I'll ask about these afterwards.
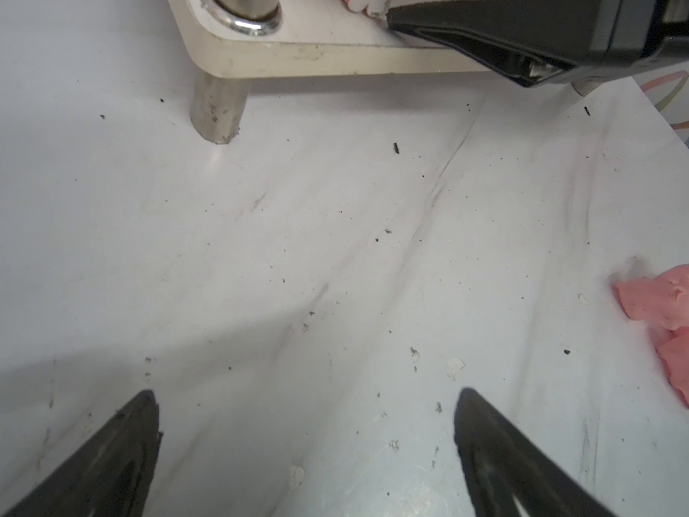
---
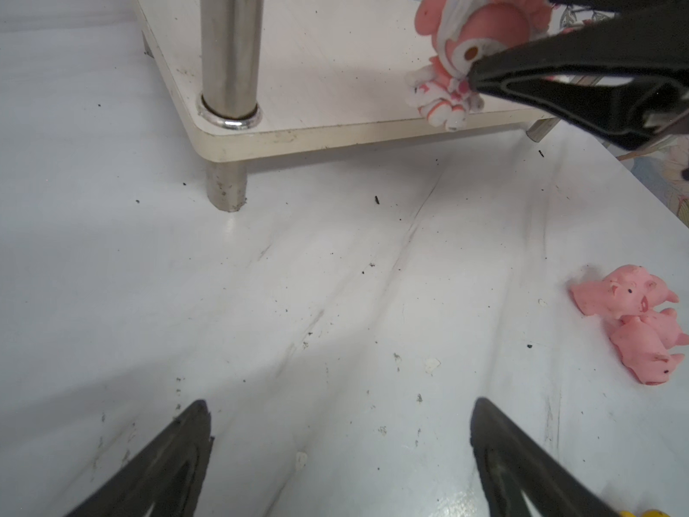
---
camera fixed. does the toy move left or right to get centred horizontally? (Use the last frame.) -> left
